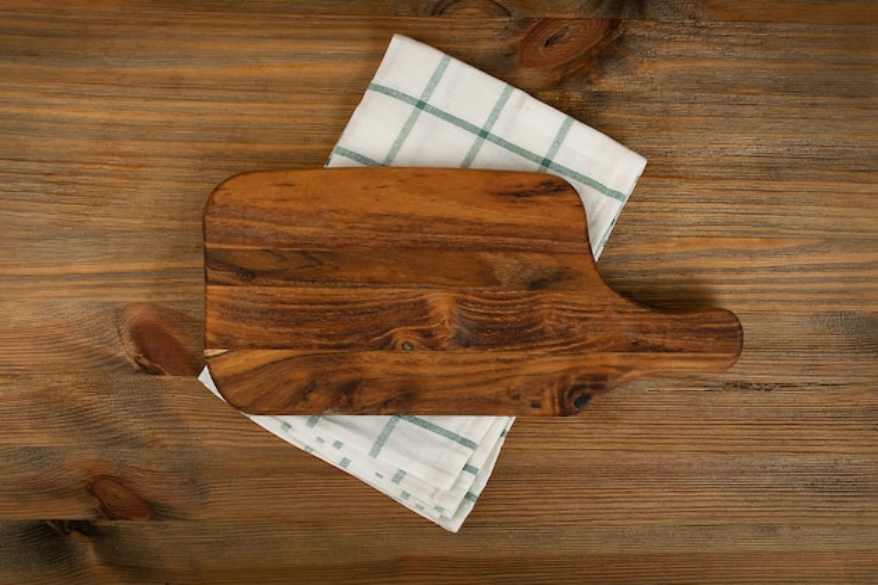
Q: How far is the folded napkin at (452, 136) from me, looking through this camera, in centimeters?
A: 90.3 cm
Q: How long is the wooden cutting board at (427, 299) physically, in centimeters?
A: 37.1 cm
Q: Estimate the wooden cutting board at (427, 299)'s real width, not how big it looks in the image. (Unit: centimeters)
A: 16.8 cm
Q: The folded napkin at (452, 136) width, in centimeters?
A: 20.7 cm
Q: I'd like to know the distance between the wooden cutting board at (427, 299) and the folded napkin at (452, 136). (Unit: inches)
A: 5.1 in
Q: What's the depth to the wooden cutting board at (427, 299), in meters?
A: 0.858 m
